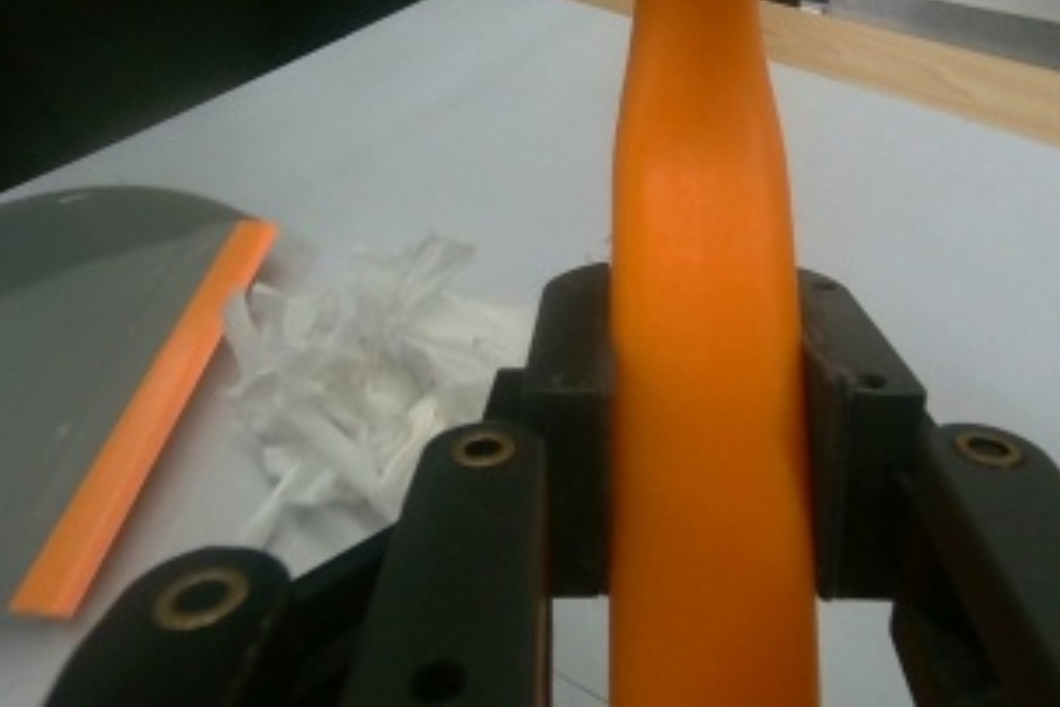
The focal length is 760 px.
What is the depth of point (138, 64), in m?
1.022
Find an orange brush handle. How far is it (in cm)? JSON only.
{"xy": [711, 533], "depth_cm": 7.8}
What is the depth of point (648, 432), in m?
0.082
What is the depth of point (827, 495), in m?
0.079
